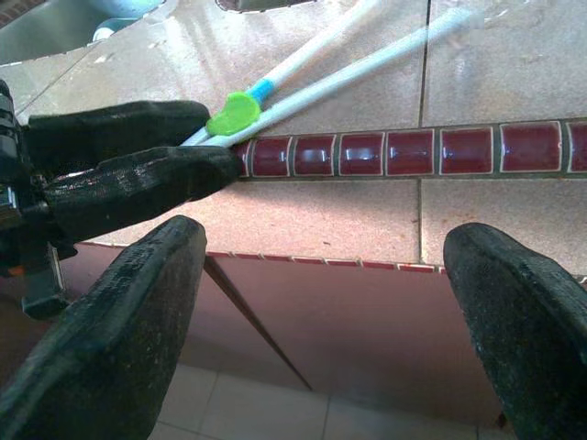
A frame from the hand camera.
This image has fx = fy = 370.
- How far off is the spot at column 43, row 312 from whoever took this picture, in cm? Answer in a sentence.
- Measured from the camera, the spot at column 43, row 312 is 12.3cm away.
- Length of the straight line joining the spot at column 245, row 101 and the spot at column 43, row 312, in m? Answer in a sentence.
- The distance separating the spot at column 245, row 101 and the spot at column 43, row 312 is roughly 0.114m.
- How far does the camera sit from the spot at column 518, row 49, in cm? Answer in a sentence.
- Measured from the camera, the spot at column 518, row 49 is 14.9cm away.
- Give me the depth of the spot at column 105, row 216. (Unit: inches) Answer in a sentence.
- The spot at column 105, row 216 has a depth from the camera of 5.1in.
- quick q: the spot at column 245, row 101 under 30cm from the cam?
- yes
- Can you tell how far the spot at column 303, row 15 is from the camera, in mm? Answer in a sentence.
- The spot at column 303, row 15 is at a depth of 236mm.
